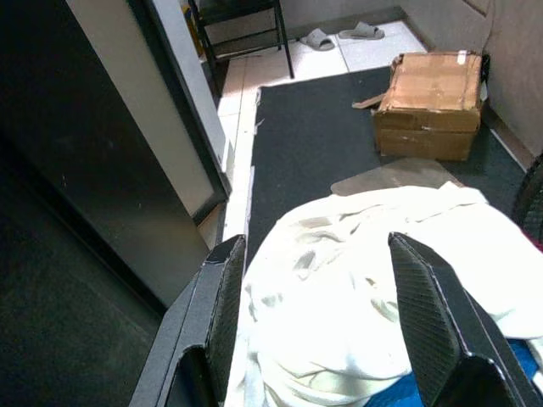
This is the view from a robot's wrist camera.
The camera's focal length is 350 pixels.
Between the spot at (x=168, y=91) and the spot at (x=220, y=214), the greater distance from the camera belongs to the spot at (x=220, y=214).
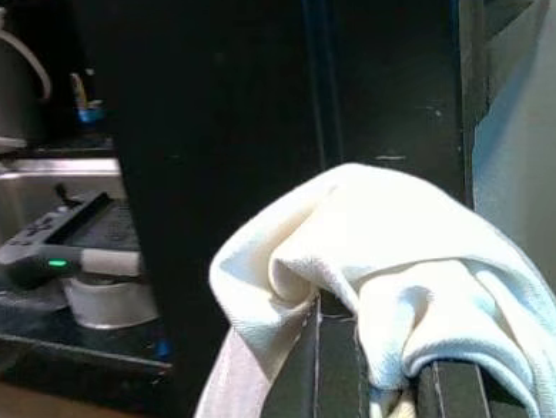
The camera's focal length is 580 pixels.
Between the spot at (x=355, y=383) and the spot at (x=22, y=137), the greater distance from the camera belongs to the spot at (x=22, y=137).
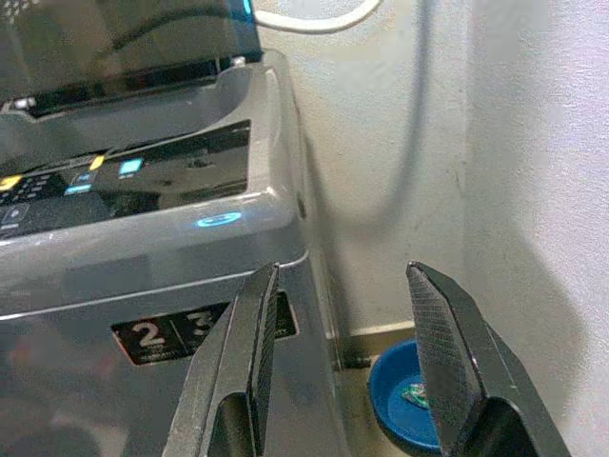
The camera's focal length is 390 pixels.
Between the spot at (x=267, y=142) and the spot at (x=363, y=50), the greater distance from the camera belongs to the spot at (x=363, y=50).
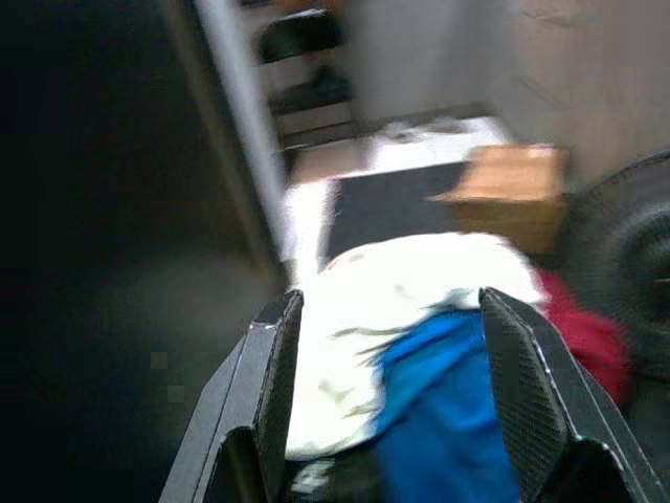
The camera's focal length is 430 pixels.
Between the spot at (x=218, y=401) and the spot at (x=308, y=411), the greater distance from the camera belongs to the spot at (x=308, y=411).
